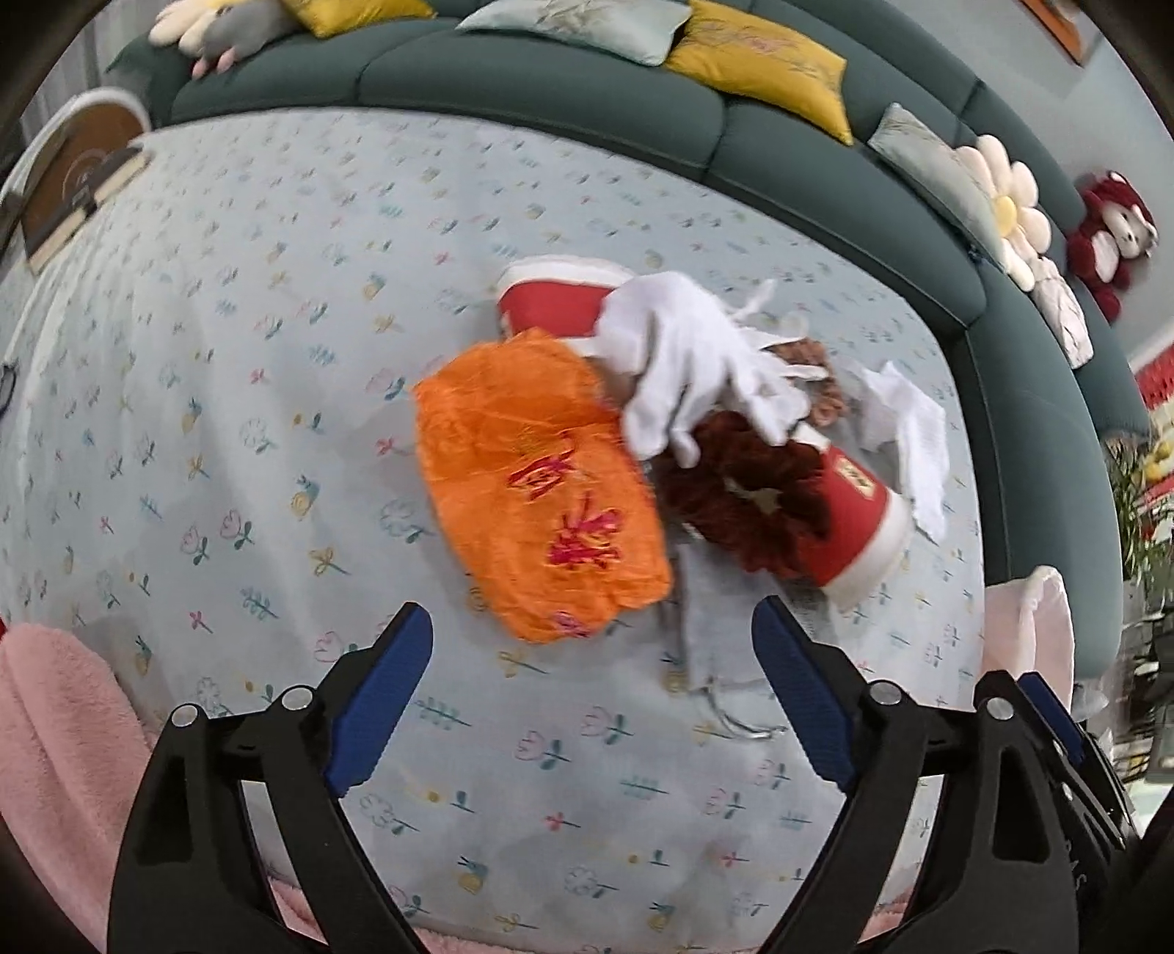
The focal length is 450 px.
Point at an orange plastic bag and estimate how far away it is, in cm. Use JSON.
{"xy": [544, 501], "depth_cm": 18.4}
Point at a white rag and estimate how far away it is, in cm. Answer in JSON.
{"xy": [899, 412], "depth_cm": 26.6}
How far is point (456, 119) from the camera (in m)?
0.34
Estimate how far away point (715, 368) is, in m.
0.20
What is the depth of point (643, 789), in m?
0.17
